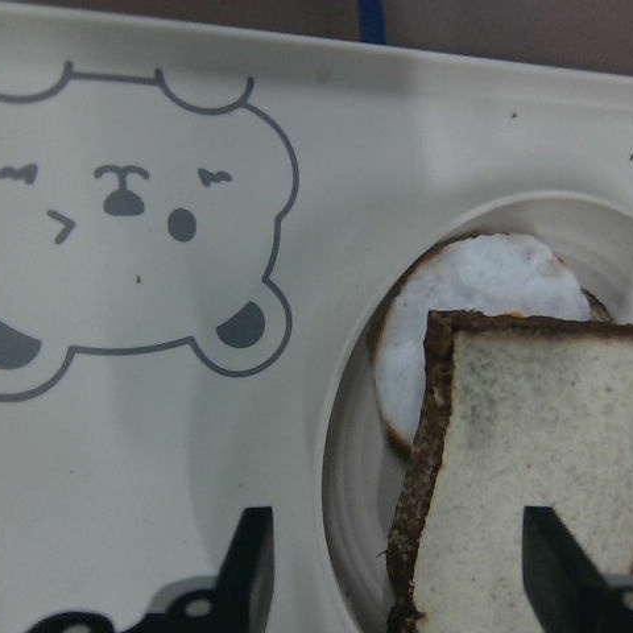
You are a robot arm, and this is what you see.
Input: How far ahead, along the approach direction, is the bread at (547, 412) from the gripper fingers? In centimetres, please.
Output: Roughly 4 centimetres
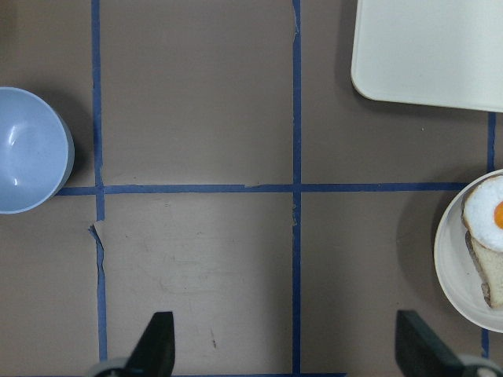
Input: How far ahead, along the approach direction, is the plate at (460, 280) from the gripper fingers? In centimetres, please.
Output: Roughly 28 centimetres
